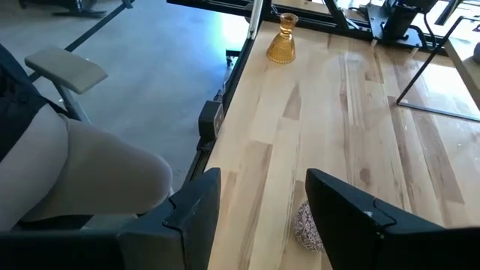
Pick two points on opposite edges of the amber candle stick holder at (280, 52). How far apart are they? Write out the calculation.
Physical size ≈ 10.3 cm
Edge pixels: (280, 63), (284, 14)
Size in pixels = √((284 - 280)² + (63 - 14)²) = 49 px
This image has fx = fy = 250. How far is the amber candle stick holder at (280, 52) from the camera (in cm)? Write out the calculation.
Distance from the camera = focal length · physical size / size in pixels = 250 · 10.3 / 49 = 52.6 cm
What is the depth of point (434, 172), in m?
0.407
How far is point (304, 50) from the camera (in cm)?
60.8
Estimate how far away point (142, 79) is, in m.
1.723
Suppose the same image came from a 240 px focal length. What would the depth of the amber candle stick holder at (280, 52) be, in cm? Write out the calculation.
Distance from the camera = focal length · physical size / size in pixels = 240 · 10.3 / 49 = 50.4 cm
